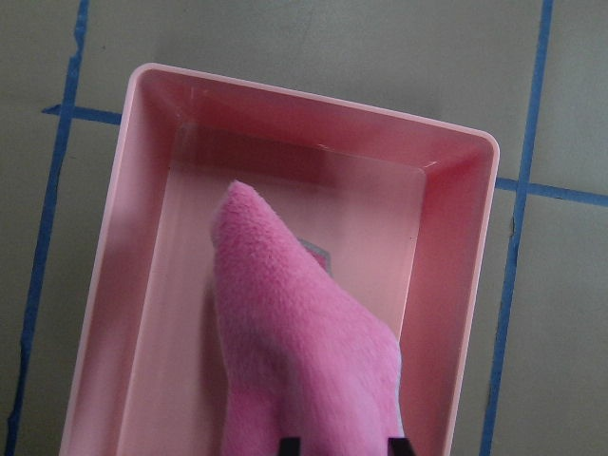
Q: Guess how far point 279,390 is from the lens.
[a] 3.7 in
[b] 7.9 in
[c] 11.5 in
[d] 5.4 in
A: [b] 7.9 in
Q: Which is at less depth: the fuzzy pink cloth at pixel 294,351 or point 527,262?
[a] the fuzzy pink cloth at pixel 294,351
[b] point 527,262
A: [a] the fuzzy pink cloth at pixel 294,351
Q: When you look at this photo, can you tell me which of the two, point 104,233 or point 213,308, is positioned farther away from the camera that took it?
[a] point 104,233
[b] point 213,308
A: [b] point 213,308
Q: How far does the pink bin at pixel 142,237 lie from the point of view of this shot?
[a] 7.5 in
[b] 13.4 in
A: [b] 13.4 in
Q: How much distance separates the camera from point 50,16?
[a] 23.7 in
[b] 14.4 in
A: [b] 14.4 in
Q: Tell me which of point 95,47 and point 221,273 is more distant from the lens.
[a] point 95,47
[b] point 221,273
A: [a] point 95,47
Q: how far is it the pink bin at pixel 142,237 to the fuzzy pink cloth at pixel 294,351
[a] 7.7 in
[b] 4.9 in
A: [a] 7.7 in
